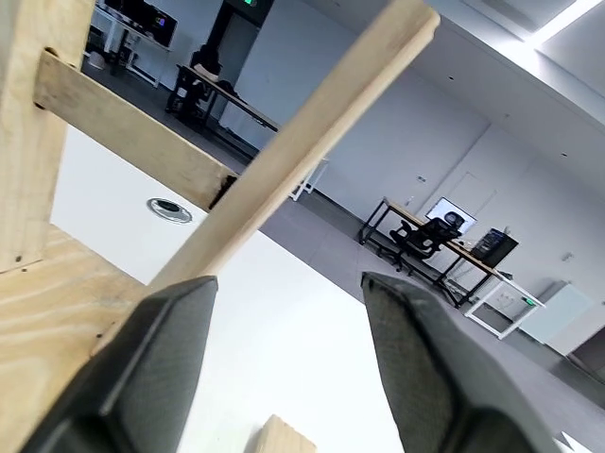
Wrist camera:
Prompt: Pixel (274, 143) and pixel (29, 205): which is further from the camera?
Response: Pixel (29, 205)

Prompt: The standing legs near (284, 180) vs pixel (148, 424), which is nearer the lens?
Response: Pixel (148, 424)

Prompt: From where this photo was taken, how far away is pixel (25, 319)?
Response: 16.9 centimeters

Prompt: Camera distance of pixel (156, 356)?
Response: 6.2 centimeters

